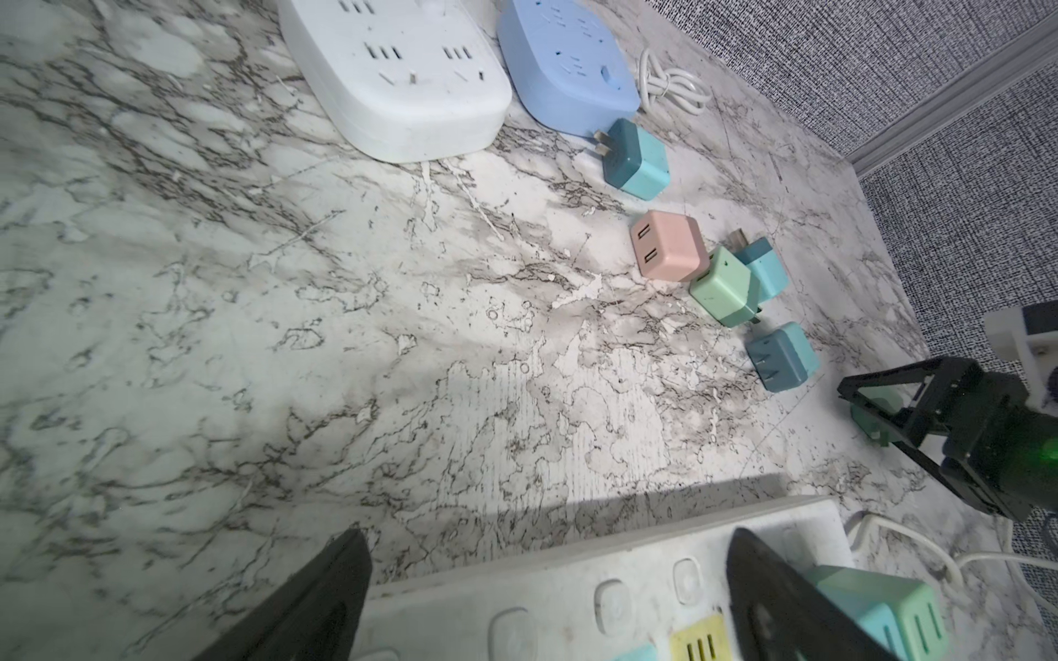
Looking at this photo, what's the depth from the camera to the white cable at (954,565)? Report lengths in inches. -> roughly 13.2 in
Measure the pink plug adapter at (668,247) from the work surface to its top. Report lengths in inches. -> roughly 1.1 in
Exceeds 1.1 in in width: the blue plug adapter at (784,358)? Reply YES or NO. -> YES
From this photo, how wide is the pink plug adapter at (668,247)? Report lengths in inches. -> roughly 1.9 in
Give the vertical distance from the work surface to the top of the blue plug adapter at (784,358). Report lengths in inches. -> roughly 1.1 in
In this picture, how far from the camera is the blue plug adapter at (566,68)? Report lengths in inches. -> roughly 9.8 in
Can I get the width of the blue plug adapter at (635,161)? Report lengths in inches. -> roughly 2.0 in
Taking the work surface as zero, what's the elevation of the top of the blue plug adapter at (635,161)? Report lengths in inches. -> roughly 1.1 in
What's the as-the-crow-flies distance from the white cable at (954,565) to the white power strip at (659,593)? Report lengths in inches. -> roughly 15.1 in
